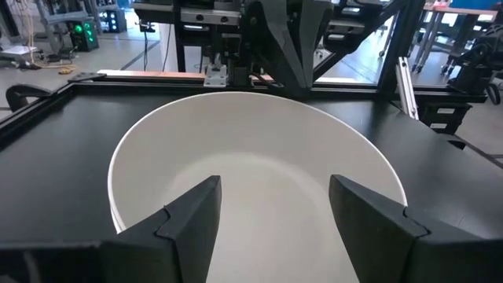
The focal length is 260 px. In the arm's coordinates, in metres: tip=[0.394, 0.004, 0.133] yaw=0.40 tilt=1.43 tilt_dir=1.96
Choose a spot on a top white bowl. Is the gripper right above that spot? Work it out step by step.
Top white bowl: at (251, 158)
Spot straight below the gripper: below the image
Gap right in the image ≈ -0.010 m
Gap up in the image ≈ 0.101 m
Image right, in the arm's axes = (cos(yaw), sin(yaw)) = (cos(0.40), sin(0.40)) = (0.921, 0.389)
Image up, in the arm's axes = (-sin(yaw), cos(yaw)) = (-0.389, 0.921)
Move = gap right × image right + gap up × image up = -0.010 × (0.921, 0.389) + 0.101 × (-0.389, 0.921) = (-0.048, 0.089) m
Target = tip + move = (0.394, 0.004) + (-0.048, 0.089) = (0.346, 0.093) m
Length of the move = √((-0.048)² + 0.089²) = 0.101 m
Lined up (within 0.02 m)? 0.101 ≥ 0.02, so no
